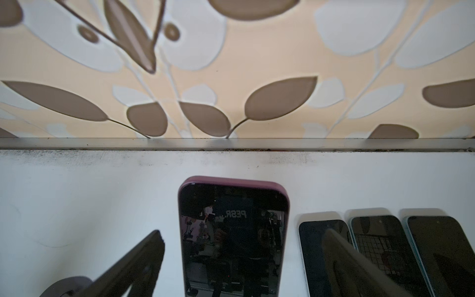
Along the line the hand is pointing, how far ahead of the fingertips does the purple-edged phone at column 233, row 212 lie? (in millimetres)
Roughly 14 millimetres.

